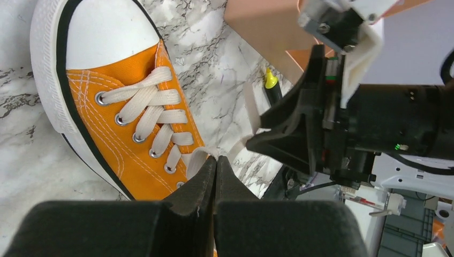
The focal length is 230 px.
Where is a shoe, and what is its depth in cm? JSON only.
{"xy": [115, 106], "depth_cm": 14.5}
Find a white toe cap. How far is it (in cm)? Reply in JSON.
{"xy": [112, 32], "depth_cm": 13.2}
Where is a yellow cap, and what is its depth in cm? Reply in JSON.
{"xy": [271, 78], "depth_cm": 34.3}
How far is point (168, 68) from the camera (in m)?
0.160
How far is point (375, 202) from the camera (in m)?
0.790
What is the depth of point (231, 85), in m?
0.294
